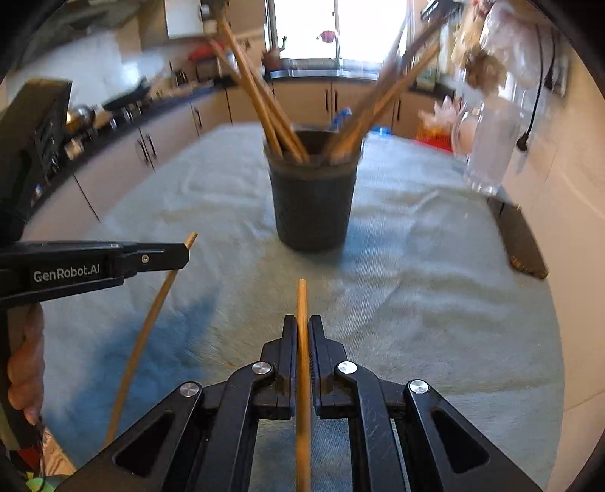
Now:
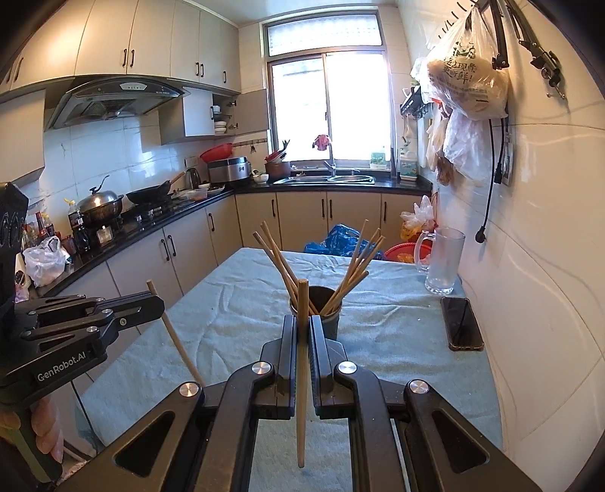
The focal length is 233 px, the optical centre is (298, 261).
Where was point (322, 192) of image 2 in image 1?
[326, 83]
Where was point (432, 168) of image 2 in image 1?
[457, 70]
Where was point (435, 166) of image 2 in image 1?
[462, 67]
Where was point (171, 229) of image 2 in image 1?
[150, 128]
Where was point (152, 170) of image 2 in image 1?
[133, 77]
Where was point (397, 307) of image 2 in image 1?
[436, 192]
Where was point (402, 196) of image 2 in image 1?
[419, 97]
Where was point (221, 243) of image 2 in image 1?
hidden
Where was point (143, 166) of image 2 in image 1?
[122, 75]
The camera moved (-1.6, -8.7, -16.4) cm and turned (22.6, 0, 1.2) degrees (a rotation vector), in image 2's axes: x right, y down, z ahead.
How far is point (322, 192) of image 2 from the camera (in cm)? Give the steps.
Same point in image 1: (326, 83)
Lens distortion: too large to triangulate
Depth ≈ 152.9 cm
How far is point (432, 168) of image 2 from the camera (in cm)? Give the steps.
Same point in image 1: (457, 70)
Lens distortion: too large to triangulate
Depth ≈ 90.2 cm
